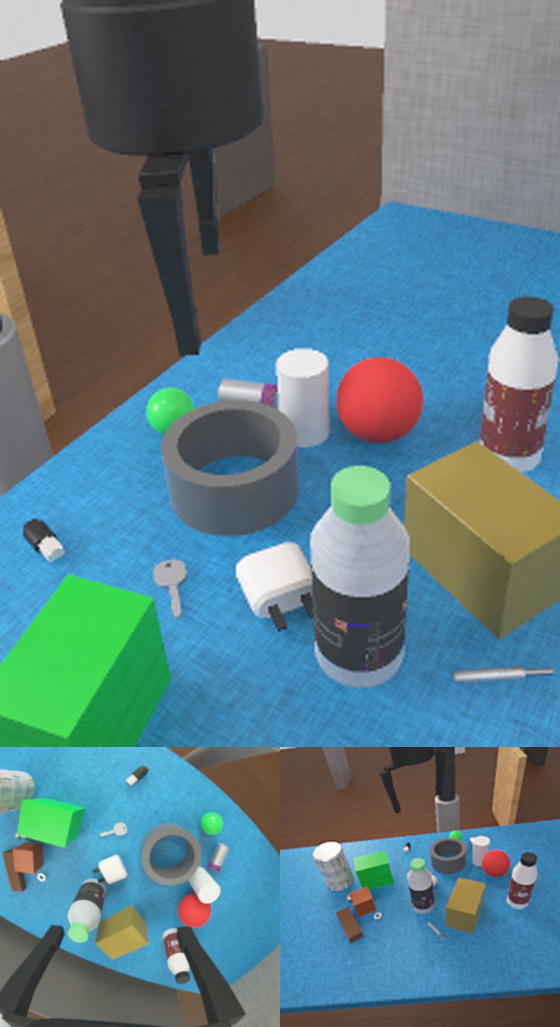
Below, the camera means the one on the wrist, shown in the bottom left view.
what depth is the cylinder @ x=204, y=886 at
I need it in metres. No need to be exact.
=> Approximately 0.29 metres
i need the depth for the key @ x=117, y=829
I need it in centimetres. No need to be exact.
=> Approximately 30 centimetres
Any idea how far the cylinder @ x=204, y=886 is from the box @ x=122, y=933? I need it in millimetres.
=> Approximately 172 millimetres
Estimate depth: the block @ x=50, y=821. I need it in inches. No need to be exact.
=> Approximately 9 inches
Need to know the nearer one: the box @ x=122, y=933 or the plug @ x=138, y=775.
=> The plug
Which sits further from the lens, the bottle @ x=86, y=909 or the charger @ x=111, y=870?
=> The charger
